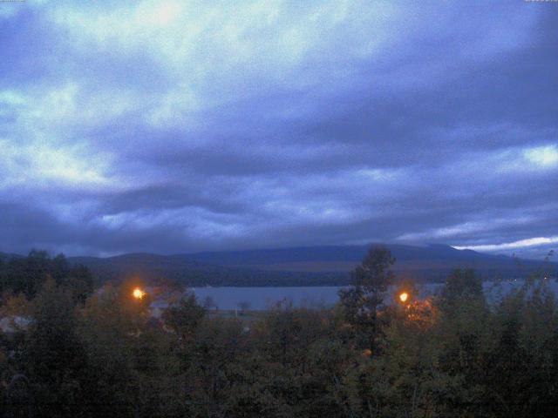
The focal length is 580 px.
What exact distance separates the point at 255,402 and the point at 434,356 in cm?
262

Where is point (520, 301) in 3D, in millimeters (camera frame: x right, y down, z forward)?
(3525, 1353, 8516)

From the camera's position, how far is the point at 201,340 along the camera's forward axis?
9.95 meters

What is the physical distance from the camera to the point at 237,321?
10.8 m

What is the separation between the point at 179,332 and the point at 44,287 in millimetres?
4097

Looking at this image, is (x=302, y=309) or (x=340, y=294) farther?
(x=340, y=294)

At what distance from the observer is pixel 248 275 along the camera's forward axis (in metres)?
35.2

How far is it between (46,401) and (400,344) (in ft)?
15.9

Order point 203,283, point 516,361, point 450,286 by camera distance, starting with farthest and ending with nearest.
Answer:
1. point 203,283
2. point 450,286
3. point 516,361

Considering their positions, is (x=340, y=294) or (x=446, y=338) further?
(x=340, y=294)

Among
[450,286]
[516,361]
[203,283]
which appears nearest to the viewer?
[516,361]

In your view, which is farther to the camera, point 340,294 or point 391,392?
point 340,294

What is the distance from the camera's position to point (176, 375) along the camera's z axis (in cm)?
889

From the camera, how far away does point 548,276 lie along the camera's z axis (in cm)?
912

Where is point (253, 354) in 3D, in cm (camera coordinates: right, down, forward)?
(-40, 227, 908)

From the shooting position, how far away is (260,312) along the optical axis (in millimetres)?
12344

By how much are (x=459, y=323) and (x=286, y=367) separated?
8.72 ft

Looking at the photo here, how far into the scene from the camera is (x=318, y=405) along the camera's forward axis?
845cm

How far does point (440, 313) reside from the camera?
912cm

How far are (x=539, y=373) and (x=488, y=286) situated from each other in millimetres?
1446

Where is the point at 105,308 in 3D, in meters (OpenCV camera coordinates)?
(-2.74, 1.58, 9.25)

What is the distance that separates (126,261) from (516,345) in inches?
1229

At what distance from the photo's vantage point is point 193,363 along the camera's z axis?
942cm
